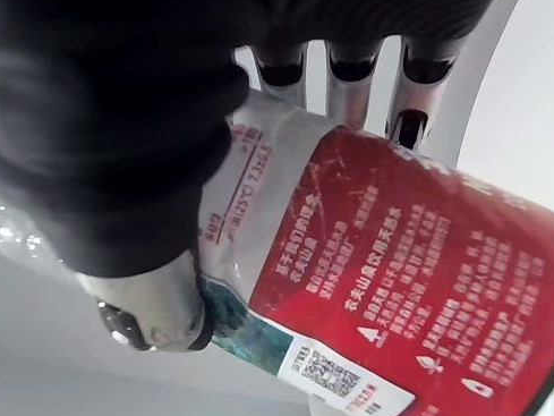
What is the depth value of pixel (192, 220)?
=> 7.3 cm
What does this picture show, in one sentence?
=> It shows a close-up of a robotic hand holding a labelled plastic bottle at an angle.
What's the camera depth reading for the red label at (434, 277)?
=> 8.2 cm
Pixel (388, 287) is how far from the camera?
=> 8.3 cm
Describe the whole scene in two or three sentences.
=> A robotic hand with black and silver fingers is gripping a tilted plastic bottle. The bottle has a mostly red wrapper with white Chinese text and a few small white symbols. The background is plain, in white and pale grey.
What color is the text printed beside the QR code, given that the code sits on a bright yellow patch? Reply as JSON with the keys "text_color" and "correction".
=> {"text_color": "red", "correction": "The QR code sits on a white patch, not a bright yellow one."}
